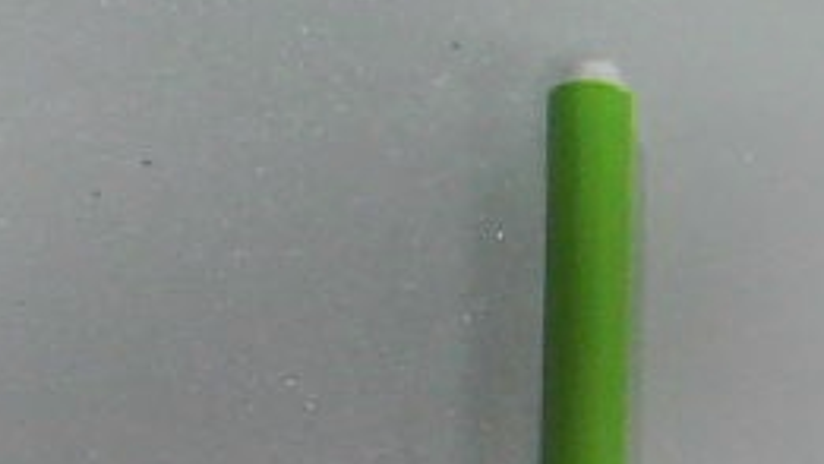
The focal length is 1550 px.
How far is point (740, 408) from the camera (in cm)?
28.9
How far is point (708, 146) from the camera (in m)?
0.30
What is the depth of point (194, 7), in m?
0.30
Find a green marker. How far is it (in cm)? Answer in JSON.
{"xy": [591, 115], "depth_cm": 29.2}
